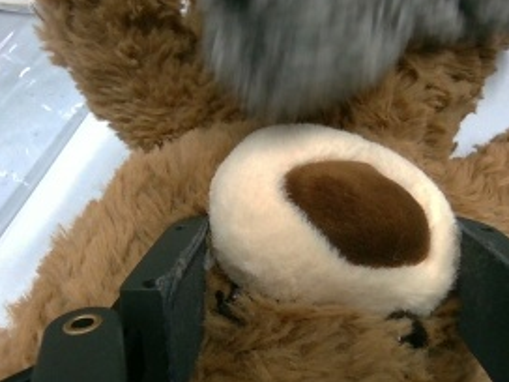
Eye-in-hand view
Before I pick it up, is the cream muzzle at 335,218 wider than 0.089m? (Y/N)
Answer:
N.
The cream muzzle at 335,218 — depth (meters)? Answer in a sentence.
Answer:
The cream muzzle at 335,218 is at a depth of 0.089m.
